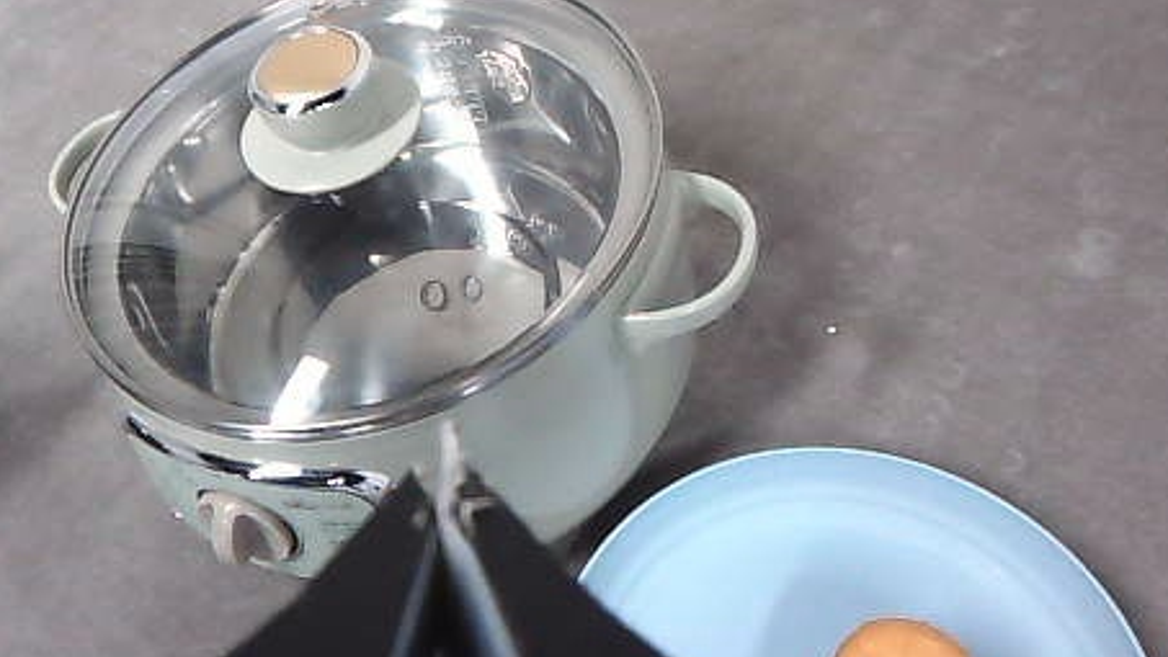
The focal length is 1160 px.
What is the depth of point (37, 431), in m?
0.588
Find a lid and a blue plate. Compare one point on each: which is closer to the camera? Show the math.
Lid: at (253, 307), depth: about 53.0 cm
Blue plate: at (746, 570), depth: about 44.9 cm
Comparison: 44.9 < 53.0
Closer to the camera: blue plate
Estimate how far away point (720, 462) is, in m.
0.459
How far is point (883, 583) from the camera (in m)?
0.434
